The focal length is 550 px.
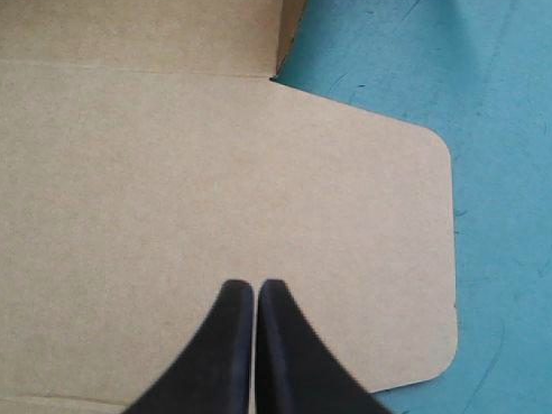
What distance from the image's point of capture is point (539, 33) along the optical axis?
1.102 feet

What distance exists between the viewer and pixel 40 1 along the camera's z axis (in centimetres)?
34.3

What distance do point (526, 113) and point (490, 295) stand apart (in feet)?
0.35

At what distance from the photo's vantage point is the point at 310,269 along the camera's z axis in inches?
11.01

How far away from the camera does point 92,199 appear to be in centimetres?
29.2

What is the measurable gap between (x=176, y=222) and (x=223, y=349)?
0.668 feet

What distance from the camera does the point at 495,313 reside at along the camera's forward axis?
273 millimetres

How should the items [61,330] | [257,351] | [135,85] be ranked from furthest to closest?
[135,85] → [61,330] → [257,351]

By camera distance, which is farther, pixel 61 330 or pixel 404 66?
pixel 404 66

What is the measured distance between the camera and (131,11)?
34.0cm

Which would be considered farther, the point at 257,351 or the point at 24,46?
the point at 24,46

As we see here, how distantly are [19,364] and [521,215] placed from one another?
25.6cm

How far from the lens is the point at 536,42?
33.3 cm

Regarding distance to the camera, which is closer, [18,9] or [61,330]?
[61,330]

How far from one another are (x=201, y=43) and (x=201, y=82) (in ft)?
0.09

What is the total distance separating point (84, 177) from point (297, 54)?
14.4cm

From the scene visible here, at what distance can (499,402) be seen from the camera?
25.9 centimetres

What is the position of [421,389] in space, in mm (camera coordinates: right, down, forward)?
(65, 82, 261)

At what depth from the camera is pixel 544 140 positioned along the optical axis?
1.012 feet

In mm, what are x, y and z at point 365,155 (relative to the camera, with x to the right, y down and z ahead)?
(49, -28, 304)

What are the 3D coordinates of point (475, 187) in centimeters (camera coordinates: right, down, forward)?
(10.4, -1.0, 29.8)

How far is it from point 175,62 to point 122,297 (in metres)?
0.14

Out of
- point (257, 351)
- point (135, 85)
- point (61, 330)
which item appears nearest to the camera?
point (257, 351)
